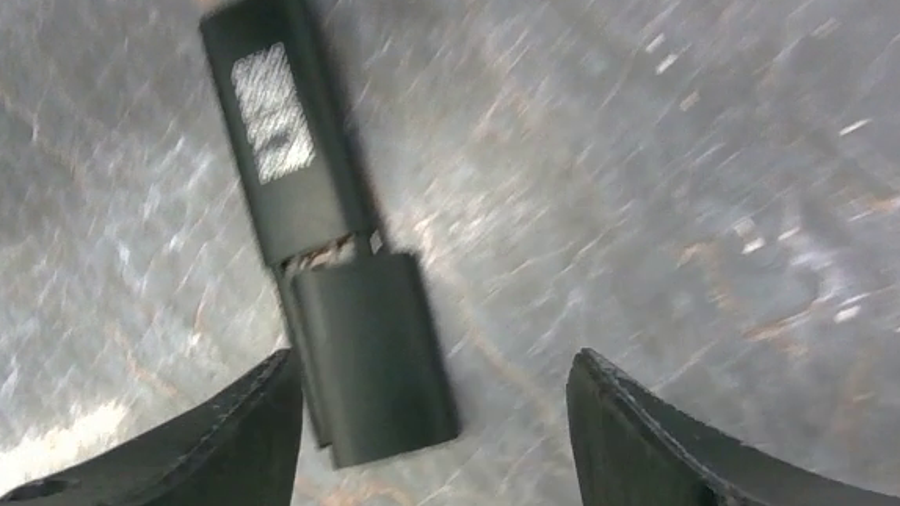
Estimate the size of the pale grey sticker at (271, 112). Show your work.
Physical size: about 4.2 cm
Edge pixels: (254, 54), (289, 173)
Size in the image = sqrt((289 - 254)^2 + (173 - 54)^2) = 124 px
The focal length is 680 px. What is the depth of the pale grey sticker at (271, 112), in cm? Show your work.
Distance from the camera = focal length * physical size / size in the image = 680 * 4.2 / 124 = 23.0 cm
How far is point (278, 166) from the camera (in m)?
0.217
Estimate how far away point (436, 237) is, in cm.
21.9
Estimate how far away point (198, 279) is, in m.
0.239
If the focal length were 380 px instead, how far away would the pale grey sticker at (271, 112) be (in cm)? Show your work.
Distance from the camera = focal length * physical size / size in the image = 380 * 4.2 / 124 = 12.9 cm
